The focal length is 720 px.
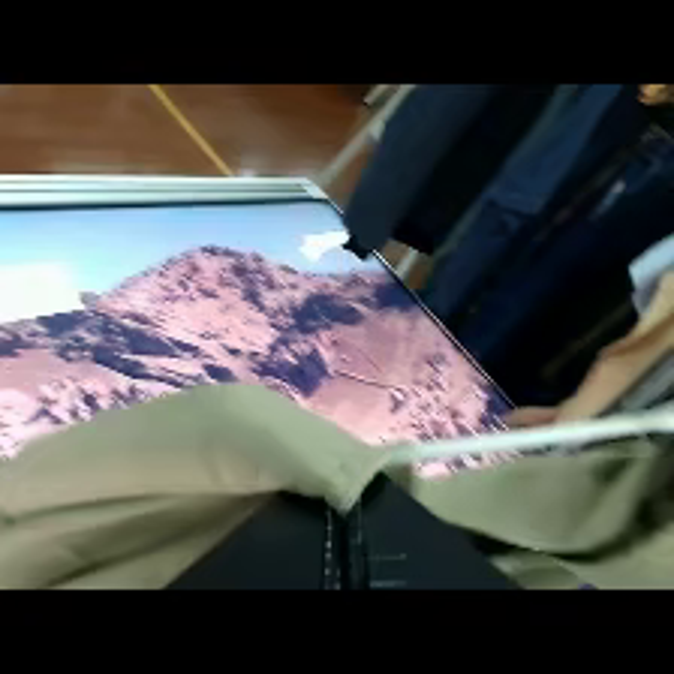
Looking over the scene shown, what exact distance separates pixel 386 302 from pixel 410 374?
180mm

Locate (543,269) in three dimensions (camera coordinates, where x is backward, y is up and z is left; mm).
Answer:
(-1198, 139, -367)

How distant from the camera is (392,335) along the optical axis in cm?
118.2

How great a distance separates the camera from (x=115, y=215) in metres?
1.06

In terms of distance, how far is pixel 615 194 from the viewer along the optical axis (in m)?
1.14

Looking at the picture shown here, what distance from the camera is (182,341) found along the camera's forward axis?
3.044 ft

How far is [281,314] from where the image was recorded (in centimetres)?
107.5

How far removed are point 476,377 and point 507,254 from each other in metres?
0.21

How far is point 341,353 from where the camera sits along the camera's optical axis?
1078 millimetres

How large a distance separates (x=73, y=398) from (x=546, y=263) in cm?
78.7

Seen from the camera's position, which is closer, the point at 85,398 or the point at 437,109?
the point at 85,398

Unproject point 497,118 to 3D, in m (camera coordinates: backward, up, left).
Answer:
(-1.180, 0.383, -0.288)

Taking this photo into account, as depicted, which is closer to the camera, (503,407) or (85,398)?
(85,398)

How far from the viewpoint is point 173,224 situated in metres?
1.12

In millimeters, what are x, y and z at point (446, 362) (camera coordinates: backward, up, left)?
(-1203, -17, -208)

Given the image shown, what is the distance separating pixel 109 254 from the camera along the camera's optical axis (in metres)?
0.99

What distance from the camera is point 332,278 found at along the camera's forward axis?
48.10 inches

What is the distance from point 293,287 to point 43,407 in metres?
0.49

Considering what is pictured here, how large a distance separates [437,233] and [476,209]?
96 millimetres

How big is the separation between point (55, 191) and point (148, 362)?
1.111 ft
